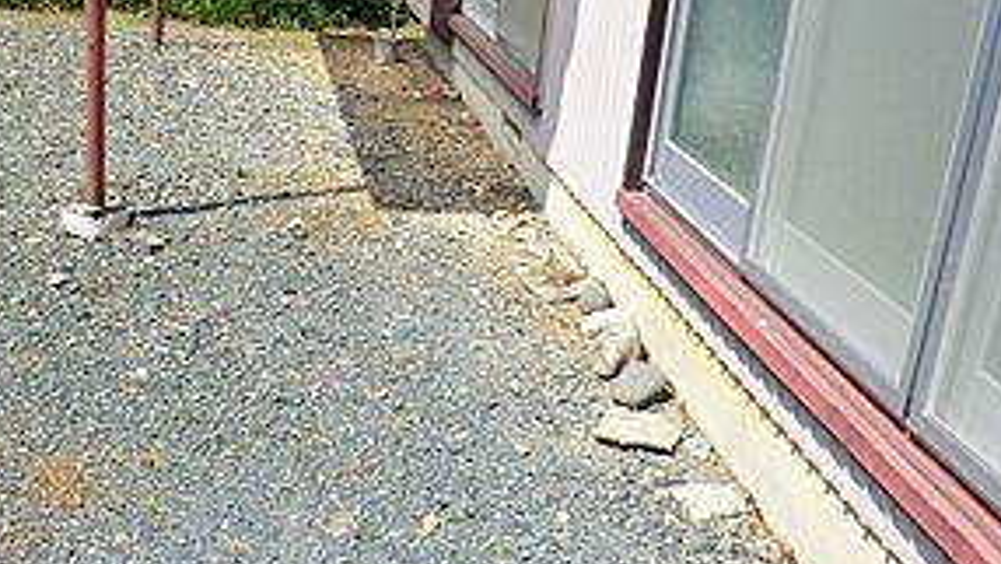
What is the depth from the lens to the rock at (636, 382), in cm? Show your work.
Edges: (609, 388), (669, 388)
Physical size across the line of sight: about 14.7 cm
Size in the image = 669 - 609 = 60 px
Focal length: about 1160 px
Distance from the camera = focal length * physical size / size in the image = 1160 * 14.7 / 60 = 284.2 cm
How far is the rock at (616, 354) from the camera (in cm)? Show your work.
Edges: (594, 367), (639, 332)
Physical size across the line of sight: about 14.6 cm
Size in the image = sqrt((639 - 594)^2 + (367 - 332)^2) = 57 px
Distance from the camera = focal length * physical size / size in the image = 1160 * 14.6 / 57 = 297.1 cm
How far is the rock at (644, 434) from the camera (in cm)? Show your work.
Edges: (595, 426), (682, 438)
Physical size across the line of sight: about 20.0 cm
Size in the image = sqrt((682 - 595)^2 + (438 - 426)^2) = 88 px
Distance from the camera = focal length * physical size / size in the image = 1160 * 20.0 / 88 = 263.6 cm
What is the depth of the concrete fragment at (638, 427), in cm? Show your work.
Edges: (595, 426), (682, 438)
Physical size across the line of sight: about 20.0 cm
Size in the image = sqrt((682 - 595)^2 + (438 - 426)^2) = 88 px
Distance from the camera = focal length * physical size / size in the image = 1160 * 20.0 / 88 = 263.6 cm
